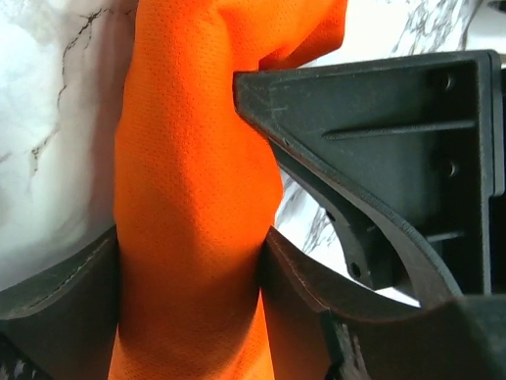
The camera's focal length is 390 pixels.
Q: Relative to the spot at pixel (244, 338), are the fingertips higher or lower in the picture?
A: higher
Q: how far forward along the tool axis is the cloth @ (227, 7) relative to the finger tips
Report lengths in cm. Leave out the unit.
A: 2.3
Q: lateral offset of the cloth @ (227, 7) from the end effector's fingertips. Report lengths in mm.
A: 12 right
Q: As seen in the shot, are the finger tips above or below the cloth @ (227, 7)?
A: below
